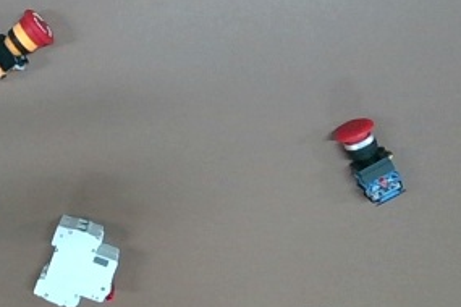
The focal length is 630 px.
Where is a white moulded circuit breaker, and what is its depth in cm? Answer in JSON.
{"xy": [80, 270], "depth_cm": 59.1}
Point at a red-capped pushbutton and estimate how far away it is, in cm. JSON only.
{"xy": [353, 133], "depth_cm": 58.0}
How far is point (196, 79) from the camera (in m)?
0.604
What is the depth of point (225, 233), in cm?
62.3
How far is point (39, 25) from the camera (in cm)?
57.2
